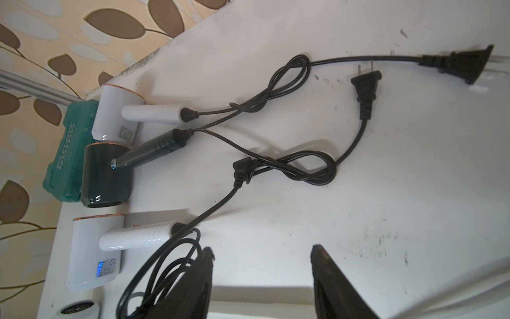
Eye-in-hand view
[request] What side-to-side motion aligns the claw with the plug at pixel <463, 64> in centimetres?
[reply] right: 17.8
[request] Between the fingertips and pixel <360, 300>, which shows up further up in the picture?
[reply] the fingertips
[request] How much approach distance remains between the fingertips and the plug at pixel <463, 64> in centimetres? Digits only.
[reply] 11.3
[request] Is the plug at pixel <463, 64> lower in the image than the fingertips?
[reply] no
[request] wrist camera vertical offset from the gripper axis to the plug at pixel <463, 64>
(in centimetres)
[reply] up: 8.5
